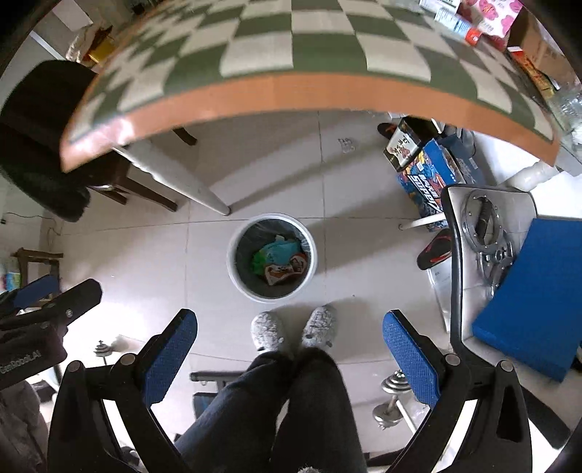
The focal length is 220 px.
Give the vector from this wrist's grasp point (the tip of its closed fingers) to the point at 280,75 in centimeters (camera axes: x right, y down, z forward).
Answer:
(-1.1, -20.5, 4.3)

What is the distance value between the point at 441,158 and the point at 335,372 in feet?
2.367

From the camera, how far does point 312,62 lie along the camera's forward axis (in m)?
0.164

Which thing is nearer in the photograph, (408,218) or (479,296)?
(479,296)

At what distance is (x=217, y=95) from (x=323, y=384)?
584 millimetres

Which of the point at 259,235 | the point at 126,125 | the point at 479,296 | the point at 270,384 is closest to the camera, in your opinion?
the point at 126,125

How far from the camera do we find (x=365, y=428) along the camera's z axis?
757 mm

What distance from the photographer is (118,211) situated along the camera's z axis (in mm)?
998

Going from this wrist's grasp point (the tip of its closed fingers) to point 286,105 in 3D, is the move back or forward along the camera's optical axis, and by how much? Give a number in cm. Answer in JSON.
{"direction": "forward", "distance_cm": 6.6}

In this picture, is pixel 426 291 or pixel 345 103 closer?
pixel 345 103

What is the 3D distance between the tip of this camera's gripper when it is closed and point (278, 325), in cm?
72.4

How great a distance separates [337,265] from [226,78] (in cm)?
77.1

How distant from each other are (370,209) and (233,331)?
76.0 centimetres

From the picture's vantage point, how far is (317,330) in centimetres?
76.6

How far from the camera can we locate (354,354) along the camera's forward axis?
0.814 m

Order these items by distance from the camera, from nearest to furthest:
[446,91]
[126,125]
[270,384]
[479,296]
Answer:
[446,91] → [126,125] → [479,296] → [270,384]

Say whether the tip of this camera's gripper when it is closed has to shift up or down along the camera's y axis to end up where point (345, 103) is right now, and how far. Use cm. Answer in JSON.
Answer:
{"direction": "up", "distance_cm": 18.2}

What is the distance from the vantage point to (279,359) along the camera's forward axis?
698mm

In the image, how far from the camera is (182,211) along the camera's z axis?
37.50 inches

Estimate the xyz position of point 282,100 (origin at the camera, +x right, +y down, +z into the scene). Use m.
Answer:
(-0.007, -0.148, 0.192)

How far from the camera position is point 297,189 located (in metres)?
0.911

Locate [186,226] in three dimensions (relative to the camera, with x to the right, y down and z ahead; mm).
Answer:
(-470, -93, 942)

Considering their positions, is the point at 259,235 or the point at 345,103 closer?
the point at 345,103

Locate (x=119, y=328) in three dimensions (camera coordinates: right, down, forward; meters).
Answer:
(-0.954, 0.452, 0.922)

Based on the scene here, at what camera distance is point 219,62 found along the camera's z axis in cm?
17.1

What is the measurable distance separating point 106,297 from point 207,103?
1.306m

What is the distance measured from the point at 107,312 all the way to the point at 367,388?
4.655 ft
